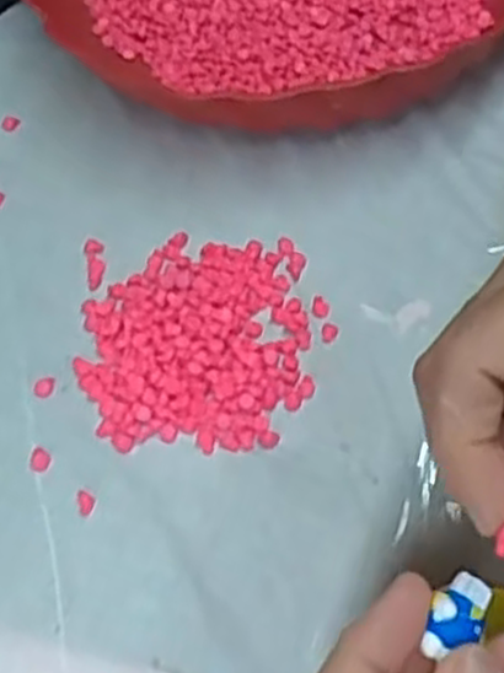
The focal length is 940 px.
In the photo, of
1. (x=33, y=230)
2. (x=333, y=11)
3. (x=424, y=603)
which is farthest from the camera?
(x=333, y=11)

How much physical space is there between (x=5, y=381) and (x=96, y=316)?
0.040 meters

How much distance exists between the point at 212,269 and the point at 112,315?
4.2 cm

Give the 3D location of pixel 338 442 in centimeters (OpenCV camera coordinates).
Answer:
(3.1, 3.7, 34.2)

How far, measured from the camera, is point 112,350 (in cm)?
35.7

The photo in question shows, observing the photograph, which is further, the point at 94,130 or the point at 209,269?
the point at 94,130

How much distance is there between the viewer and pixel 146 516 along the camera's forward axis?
329 mm

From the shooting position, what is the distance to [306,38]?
426 mm

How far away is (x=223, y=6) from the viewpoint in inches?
17.21

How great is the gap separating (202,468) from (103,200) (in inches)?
4.99

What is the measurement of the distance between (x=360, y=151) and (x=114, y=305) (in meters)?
0.127

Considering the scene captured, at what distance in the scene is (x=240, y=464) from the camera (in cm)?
33.8

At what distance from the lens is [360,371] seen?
0.356 m

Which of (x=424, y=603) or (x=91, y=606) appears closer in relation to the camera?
(x=424, y=603)

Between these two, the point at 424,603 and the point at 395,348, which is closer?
the point at 424,603

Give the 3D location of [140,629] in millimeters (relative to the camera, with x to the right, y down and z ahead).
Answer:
(-34, 89, 311)

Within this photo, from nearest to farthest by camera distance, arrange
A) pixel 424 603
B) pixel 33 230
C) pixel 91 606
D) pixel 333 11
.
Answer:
1. pixel 424 603
2. pixel 91 606
3. pixel 33 230
4. pixel 333 11

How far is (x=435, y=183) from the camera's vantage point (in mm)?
398

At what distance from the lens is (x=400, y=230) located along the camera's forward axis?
1.274ft

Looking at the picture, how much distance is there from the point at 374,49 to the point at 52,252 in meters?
0.175

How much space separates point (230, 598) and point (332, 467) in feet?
0.183

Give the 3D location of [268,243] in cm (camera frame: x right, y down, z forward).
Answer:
(0.7, -3.8, 38.2)

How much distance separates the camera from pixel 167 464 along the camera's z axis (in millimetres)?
339
